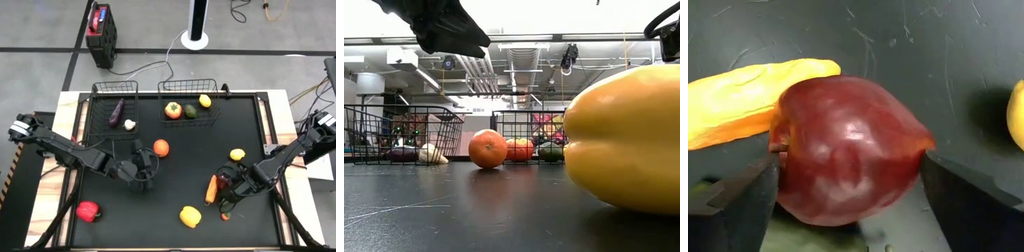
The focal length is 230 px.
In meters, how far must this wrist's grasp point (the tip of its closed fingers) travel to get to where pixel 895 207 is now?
0.081

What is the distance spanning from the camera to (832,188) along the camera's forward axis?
0.310 ft

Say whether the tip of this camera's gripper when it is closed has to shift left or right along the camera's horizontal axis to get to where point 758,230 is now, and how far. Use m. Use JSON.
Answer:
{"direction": "left", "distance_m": 0.034}

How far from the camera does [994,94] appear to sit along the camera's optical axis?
0.582 feet

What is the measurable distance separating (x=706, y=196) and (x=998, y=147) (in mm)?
188

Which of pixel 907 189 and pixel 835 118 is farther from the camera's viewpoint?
pixel 907 189

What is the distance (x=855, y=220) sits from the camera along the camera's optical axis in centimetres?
10.9

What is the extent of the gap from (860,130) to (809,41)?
100mm

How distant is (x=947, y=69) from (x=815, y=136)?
0.407 feet

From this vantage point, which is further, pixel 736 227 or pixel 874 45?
pixel 874 45

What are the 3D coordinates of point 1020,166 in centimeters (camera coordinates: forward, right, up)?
(18.0, 12.1, -3.0)

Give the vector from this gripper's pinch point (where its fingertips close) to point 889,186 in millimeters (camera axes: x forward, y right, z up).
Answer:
(-7, 15, -9)

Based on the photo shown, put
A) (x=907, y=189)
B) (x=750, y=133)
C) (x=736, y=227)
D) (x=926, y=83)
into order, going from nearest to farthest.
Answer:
(x=736, y=227) < (x=907, y=189) < (x=750, y=133) < (x=926, y=83)

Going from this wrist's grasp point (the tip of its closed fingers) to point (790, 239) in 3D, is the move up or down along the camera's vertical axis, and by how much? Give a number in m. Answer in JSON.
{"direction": "down", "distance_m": 0.050}

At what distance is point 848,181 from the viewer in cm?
9.5

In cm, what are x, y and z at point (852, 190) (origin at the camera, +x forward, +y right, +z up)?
(9.6, -0.2, -2.7)

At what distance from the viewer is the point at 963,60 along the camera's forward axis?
175 mm

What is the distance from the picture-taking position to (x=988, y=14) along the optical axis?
0.176 meters

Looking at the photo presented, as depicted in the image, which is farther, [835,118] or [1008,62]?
[1008,62]

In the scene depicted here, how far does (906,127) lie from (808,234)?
0.086 meters

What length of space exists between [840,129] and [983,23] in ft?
0.491

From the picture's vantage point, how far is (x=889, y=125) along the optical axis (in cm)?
10.2

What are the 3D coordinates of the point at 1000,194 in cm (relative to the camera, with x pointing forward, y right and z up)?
(7.0, 4.1, -2.0)

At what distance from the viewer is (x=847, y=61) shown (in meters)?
0.167

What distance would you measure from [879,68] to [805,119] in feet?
0.297

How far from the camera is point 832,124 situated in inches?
3.71

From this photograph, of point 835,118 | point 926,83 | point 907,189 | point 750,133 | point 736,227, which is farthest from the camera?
point 926,83
